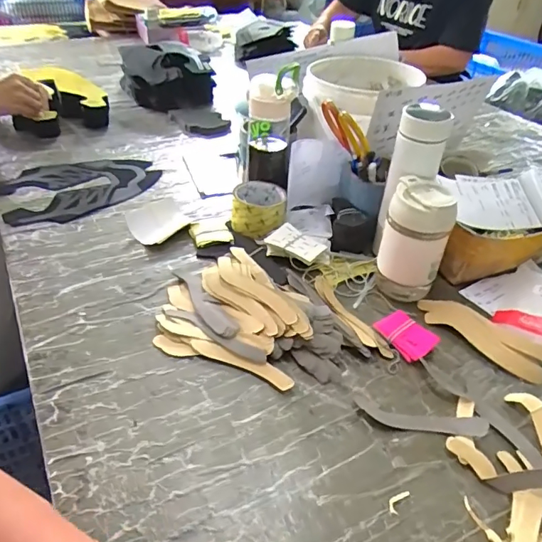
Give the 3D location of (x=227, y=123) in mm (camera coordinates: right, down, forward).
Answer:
(-100, -344, 1110)

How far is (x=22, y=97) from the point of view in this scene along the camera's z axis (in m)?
1.029

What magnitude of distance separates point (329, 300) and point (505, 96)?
122.9 cm

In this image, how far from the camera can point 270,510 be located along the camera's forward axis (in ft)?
1.412

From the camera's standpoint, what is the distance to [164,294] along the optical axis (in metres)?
0.657

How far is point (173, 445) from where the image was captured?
476mm

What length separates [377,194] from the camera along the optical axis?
2.371 feet

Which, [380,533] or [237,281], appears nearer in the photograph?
[380,533]

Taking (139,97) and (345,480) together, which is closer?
(345,480)

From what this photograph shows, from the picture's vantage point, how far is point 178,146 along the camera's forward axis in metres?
1.057

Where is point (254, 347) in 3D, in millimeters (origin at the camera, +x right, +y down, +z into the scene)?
(-19, 91, 567)

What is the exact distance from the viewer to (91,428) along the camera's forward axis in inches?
19.11

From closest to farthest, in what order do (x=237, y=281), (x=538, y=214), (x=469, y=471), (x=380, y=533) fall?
1. (x=380, y=533)
2. (x=469, y=471)
3. (x=237, y=281)
4. (x=538, y=214)

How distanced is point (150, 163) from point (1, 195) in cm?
28.1

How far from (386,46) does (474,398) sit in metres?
0.703

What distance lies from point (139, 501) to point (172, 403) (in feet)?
0.357

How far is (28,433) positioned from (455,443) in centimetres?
65.1

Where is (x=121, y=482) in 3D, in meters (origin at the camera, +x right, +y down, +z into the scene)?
(-0.139, 0.197, 0.442)

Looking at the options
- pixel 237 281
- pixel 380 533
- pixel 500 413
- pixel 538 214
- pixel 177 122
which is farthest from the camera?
pixel 177 122

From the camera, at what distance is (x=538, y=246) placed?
686 millimetres

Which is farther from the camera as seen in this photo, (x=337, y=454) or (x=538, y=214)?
(x=538, y=214)

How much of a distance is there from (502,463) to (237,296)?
0.350 metres

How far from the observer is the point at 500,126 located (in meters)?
1.112
